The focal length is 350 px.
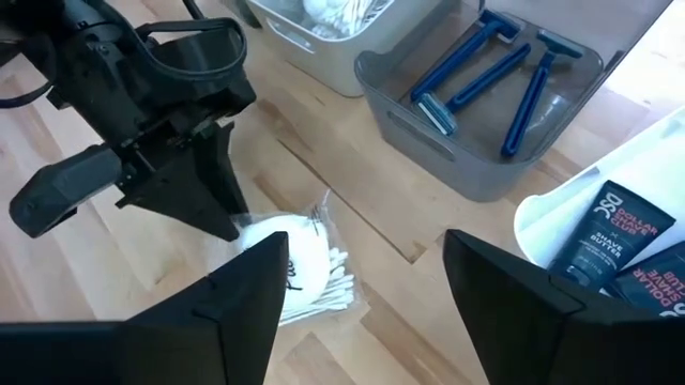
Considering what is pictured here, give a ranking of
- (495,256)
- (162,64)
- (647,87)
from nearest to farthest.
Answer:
(495,256), (162,64), (647,87)

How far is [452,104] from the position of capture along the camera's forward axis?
0.30m

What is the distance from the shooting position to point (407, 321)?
0.818 ft

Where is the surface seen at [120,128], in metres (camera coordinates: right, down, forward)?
(-0.131, -0.037, 0.205)

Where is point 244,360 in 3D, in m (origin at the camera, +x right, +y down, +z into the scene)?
(-0.020, 0.035, 0.071)

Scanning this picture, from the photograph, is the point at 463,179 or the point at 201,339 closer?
the point at 201,339

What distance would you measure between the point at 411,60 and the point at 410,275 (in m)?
0.20

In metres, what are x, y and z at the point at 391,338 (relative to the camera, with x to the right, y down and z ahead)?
(0.036, 0.105, 0.247)

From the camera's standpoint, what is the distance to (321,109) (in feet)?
1.10

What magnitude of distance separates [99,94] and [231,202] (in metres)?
0.11

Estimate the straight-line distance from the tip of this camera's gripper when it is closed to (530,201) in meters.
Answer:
0.13

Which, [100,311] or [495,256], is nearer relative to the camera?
[495,256]

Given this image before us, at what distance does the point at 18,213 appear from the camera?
16.8cm

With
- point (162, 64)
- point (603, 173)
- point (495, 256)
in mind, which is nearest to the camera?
point (495, 256)

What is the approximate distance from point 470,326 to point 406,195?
0.19 meters

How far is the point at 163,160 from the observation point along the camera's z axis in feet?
0.69

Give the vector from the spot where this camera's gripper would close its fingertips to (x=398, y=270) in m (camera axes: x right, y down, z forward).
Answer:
(0.033, 0.041, 0.155)

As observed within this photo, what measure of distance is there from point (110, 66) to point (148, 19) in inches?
12.29

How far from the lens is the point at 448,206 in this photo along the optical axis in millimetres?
276

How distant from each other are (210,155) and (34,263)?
0.780ft

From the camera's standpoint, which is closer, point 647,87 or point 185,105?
point 185,105

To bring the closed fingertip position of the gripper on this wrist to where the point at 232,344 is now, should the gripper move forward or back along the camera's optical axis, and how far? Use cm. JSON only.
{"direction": "back", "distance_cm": 4.4}

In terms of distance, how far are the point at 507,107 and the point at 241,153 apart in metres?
0.24

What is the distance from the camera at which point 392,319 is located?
252mm

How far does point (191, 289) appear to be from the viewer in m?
0.07

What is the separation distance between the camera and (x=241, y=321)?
6.8 cm

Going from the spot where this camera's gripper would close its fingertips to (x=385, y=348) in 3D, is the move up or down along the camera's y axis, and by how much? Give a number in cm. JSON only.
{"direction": "down", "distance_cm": 9.2}
